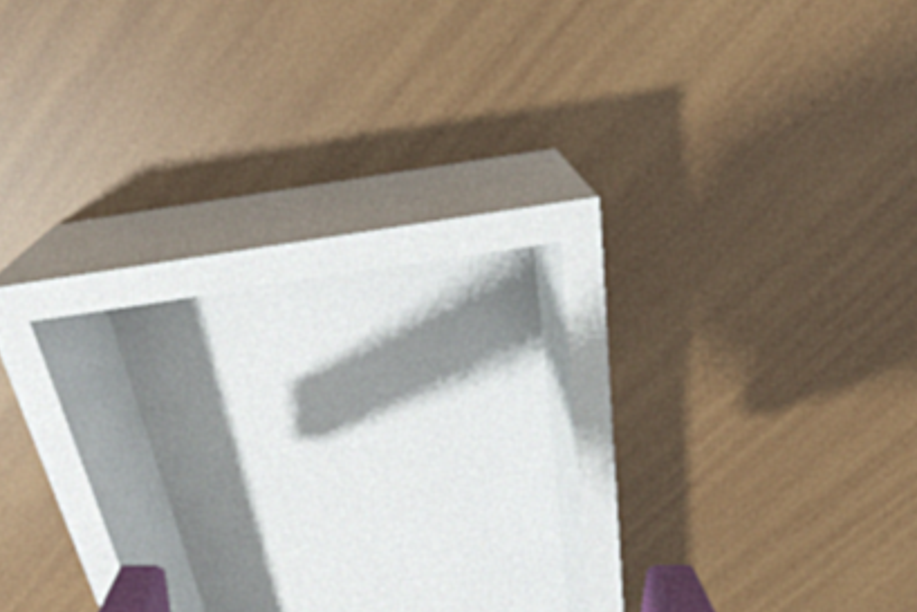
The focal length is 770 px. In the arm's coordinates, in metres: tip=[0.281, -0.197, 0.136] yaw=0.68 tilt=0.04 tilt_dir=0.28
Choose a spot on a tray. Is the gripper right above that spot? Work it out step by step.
Tray: pixel (346, 471)
Going straight down, the gripper lands at: (400, 453)
Gap right in the picture ≈ -0.012 m
Gap up in the picture ≈ -0.005 m
Picture right, in the arm's axes = (cos(yaw), sin(yaw)) = (cos(0.68), sin(0.68)) = (0.778, 0.629)
Picture up, in the arm's axes = (-sin(yaw), cos(yaw)) = (-0.629, 0.778)
Move = gap right · picture right + gap up · picture up = -0.012 · (0.778, 0.629) + (-0.005) · (-0.629, 0.778) = (-0.006, -0.011) m
Goal = tip + move = (0.281, -0.197) + (-0.006, -0.011) = (0.275, -0.208) m
Distance to move = √((-0.006)² + (-0.011)²) = 0.013 m
Lined up (within 0.02 m)? 0.013 < 0.02, so yes
